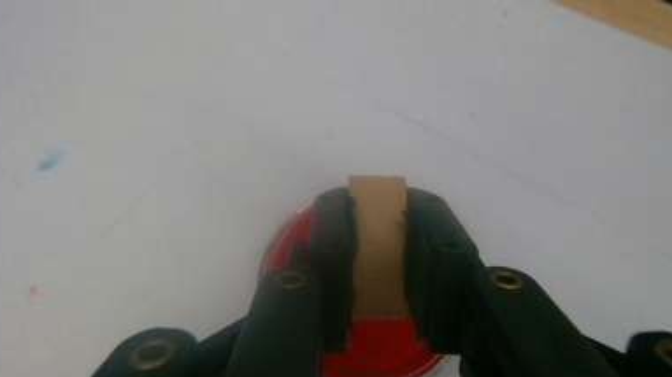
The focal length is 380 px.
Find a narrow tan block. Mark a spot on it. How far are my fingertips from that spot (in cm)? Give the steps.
Where the fingertips would meet: at (375, 232), depth ≈ 11.2 cm
Narrow tan block: at (378, 192), depth ≈ 9.9 cm
Forward = object depth − fingertip depth = 9.9 − 11.2 = -1.3 cm
Right of the fingertips ≈ 0.0 cm
Down from the fingertips ≈ -1.1 cm
Straight-line distance = √(forward² + right² + down²) = √((-1.3)² + 0.0² + (-1.1)²) = 1.7 cm
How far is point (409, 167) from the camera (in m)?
0.187
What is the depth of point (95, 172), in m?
0.170
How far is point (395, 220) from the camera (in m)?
0.097
